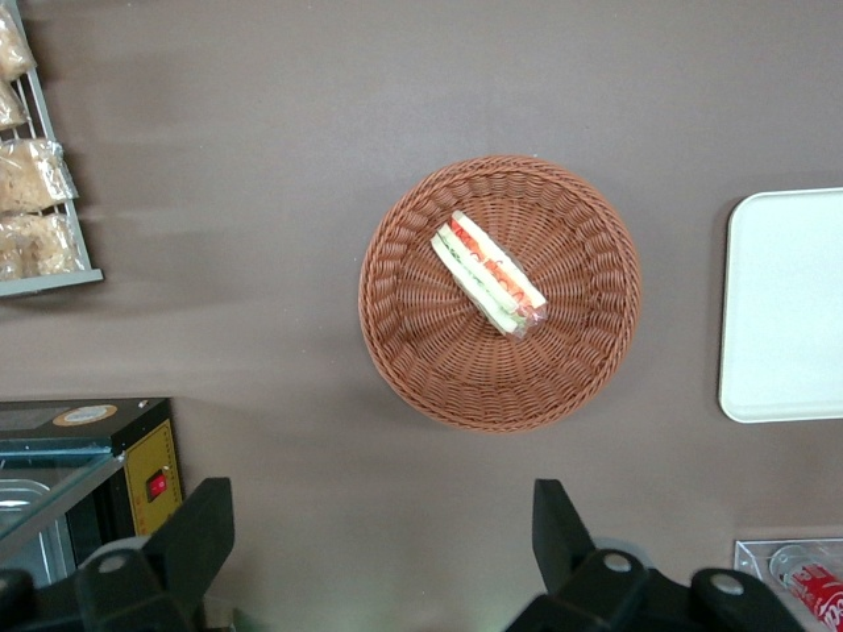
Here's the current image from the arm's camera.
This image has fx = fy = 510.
is the basket at (472, 378) left of the jaws
no
The basket at (472, 378) — how far ahead of the fingertips along the approach axis, in centimeters?
around 42.2 centimetres
